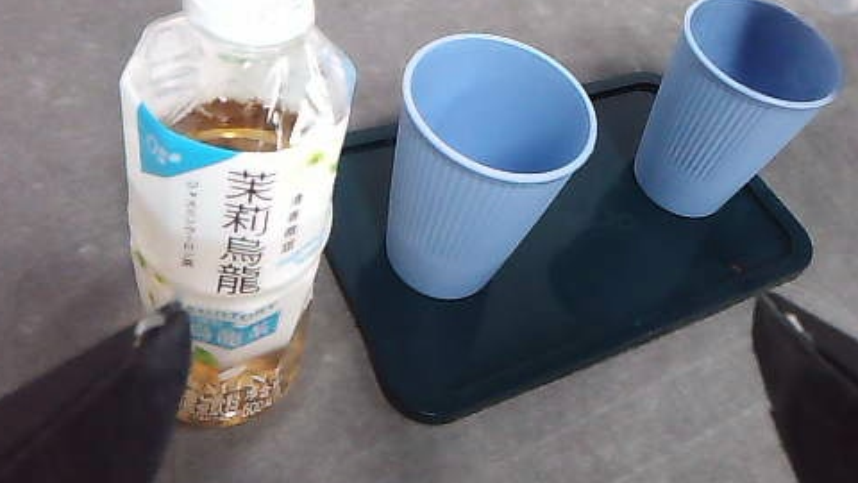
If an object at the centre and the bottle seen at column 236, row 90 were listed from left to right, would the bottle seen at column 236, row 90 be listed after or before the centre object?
before
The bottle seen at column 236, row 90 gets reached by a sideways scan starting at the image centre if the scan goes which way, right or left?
left
